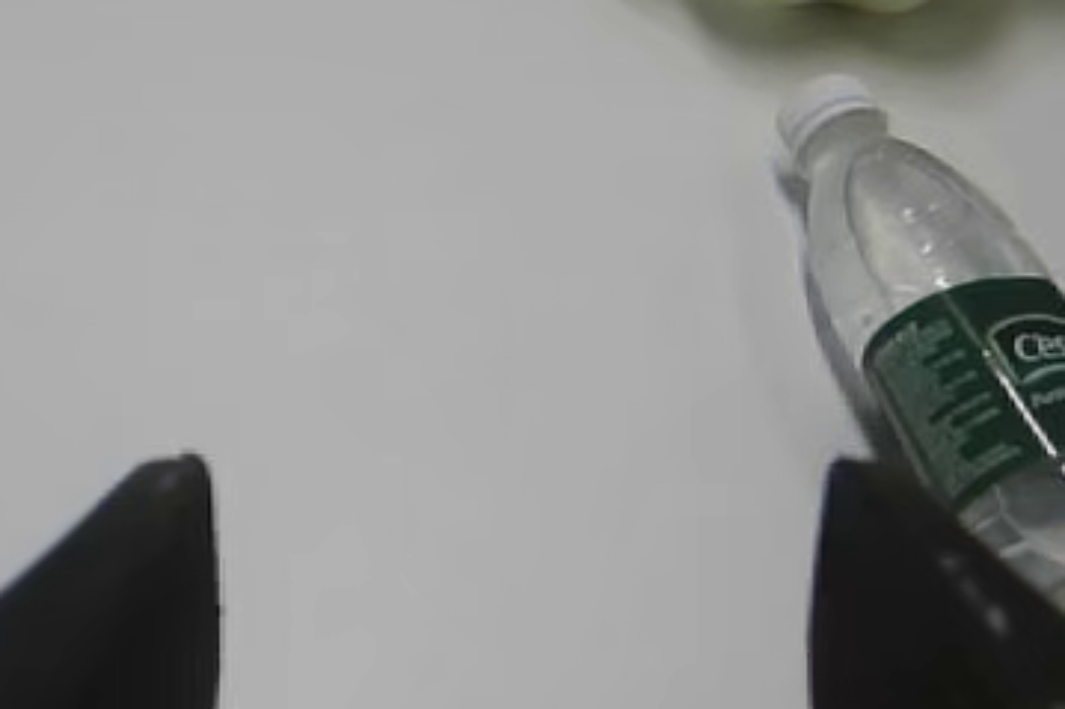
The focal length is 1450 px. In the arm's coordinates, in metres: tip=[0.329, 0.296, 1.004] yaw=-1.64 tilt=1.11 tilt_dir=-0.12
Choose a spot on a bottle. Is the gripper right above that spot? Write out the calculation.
Bottle: pixel (1016, 419)
Where the gripper would land: below the image
Offset right in the image ≈ 0.147 m
Offset up in the image ≈ 0.147 m
Image right, in the arm's axes = (cos(yaw), sin(yaw)) = (cos(-1.64), sin(-1.64)) = (-0.069, -0.998)
Image up, in the arm's axes = (-sin(yaw), cos(yaw)) = (0.998, -0.069)
Move = offset right × image right + offset up × image up = 0.147 × (-0.069, -0.998) + 0.147 × (0.998, -0.069) = (0.137, -0.157) m
New position = tip + move = (0.329, 0.296) + (0.137, -0.157) = (0.466, 0.139) m
Distance to move = √(0.137² + (-0.157)²) = 0.208 m
Lined up (within 0.02 m)? 0.208 ≥ 0.02, so no
